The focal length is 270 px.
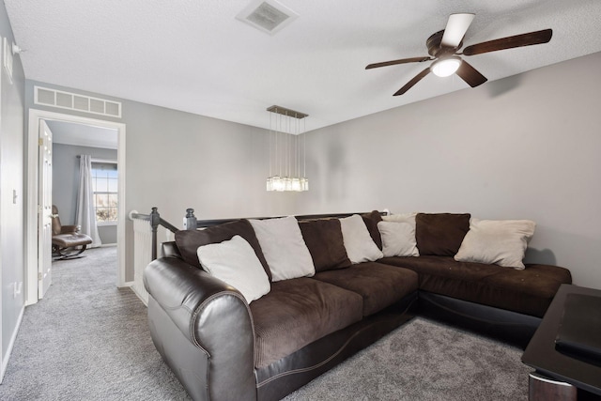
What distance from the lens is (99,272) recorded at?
428 centimetres

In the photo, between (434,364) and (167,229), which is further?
(167,229)

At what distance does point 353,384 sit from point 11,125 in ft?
10.5

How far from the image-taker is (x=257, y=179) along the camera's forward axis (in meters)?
4.99

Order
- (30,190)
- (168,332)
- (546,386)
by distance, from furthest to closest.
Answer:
(30,190), (168,332), (546,386)

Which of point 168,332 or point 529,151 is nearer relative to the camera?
point 168,332

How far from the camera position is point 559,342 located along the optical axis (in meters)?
1.02

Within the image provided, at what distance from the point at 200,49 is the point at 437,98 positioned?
2.91 metres

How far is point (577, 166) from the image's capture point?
2.57 meters

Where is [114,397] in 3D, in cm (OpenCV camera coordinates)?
(-105, 111, 153)

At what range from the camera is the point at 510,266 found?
8.04ft

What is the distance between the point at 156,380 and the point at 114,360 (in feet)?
1.57

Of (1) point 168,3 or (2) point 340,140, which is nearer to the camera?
(1) point 168,3

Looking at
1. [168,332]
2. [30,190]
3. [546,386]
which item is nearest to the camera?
[546,386]

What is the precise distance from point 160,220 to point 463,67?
297 centimetres

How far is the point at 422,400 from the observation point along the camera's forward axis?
4.95ft

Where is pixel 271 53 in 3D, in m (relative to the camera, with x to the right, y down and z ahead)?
(-0.26, -1.35, 2.50)

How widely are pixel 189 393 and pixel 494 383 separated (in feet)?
5.87

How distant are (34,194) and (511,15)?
189 inches

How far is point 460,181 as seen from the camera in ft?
11.0

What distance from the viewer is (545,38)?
1.67 m

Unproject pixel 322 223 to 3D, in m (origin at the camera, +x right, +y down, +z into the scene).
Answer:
(0.21, 0.23, 2.60)

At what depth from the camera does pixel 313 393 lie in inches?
61.1
